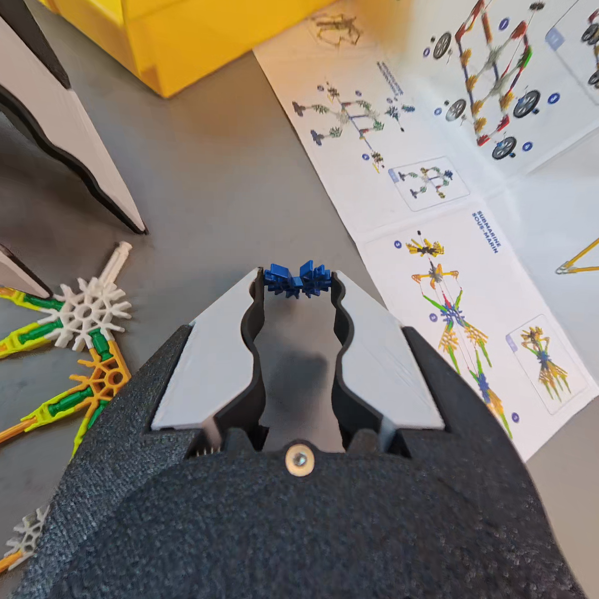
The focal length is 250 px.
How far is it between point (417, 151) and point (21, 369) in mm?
318

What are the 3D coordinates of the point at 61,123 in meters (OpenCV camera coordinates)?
(-0.103, -0.076, 0.109)

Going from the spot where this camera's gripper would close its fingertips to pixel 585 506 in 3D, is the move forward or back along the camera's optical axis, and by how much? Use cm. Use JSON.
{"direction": "forward", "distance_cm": 2.2}

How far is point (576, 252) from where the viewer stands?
7.79 inches

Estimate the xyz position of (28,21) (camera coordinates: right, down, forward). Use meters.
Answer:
(-0.105, -0.108, 0.098)

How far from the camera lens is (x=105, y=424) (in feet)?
0.203

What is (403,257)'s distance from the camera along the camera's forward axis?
0.642ft

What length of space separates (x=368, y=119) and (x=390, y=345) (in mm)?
234

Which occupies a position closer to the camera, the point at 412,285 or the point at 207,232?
the point at 207,232

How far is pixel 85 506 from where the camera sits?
0.048 meters

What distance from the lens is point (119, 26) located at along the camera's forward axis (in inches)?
5.16

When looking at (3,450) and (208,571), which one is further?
(3,450)

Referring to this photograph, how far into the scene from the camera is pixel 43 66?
4.04 inches

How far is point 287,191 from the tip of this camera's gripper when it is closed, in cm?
7.5

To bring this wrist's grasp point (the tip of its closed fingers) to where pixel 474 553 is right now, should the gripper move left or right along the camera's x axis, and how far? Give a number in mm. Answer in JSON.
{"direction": "right", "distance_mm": 28}

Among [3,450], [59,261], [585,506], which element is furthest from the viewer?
[585,506]

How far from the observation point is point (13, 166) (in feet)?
0.474

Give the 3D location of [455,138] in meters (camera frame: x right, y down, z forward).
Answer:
(0.150, -0.154, 0.241)

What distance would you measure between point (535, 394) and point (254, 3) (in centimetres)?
36.1

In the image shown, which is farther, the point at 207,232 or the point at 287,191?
the point at 287,191

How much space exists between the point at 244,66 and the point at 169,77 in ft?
0.238

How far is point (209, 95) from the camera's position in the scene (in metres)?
0.193

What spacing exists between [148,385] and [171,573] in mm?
44

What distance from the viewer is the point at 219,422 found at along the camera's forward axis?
6.4 cm

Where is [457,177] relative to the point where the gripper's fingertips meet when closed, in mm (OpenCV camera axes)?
(149, -100, 84)

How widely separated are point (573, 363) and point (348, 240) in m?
0.213

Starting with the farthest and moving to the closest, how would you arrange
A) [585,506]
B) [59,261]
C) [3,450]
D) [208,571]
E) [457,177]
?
[457,177] > [585,506] > [59,261] > [3,450] > [208,571]
